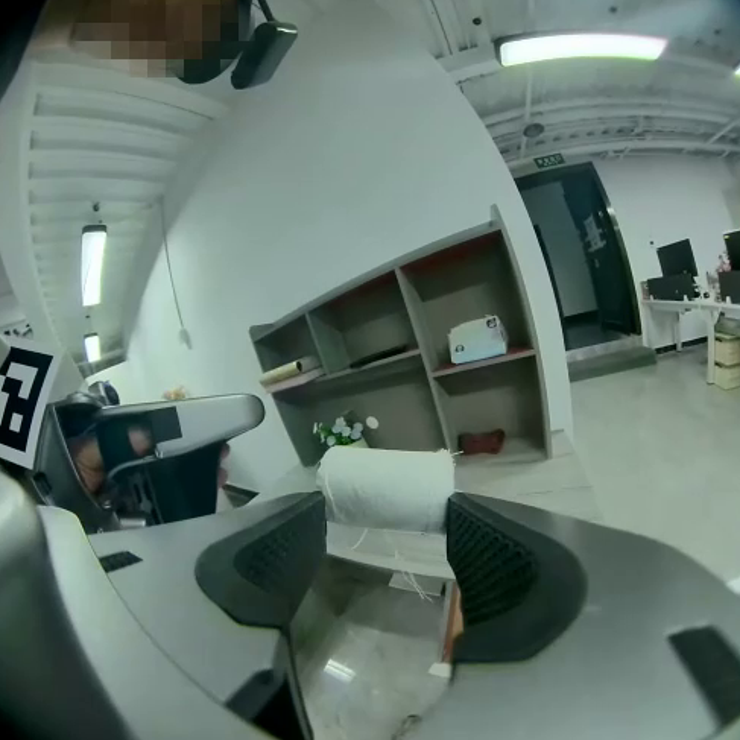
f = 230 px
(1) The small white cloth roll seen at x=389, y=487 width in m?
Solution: Roughly 0.029 m
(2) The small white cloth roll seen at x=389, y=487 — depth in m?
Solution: Roughly 0.077 m
